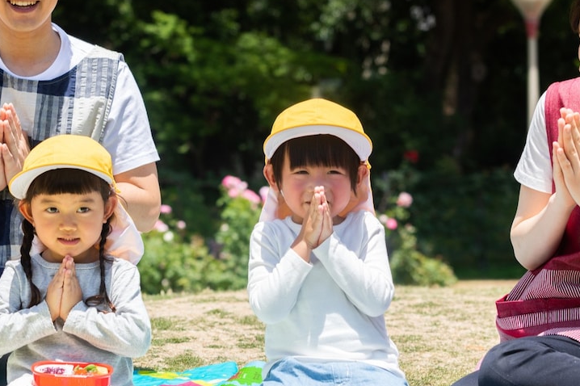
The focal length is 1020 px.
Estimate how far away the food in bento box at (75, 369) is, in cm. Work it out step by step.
Opposite edges: (33, 369), (107, 369)
True size ≈ 21.6 cm
Apparent size = 107 - 33 = 74 px
Distance from the camera = focal length × true size / apparent size = 1020 × 21.6 / 74 = 297.7 cm
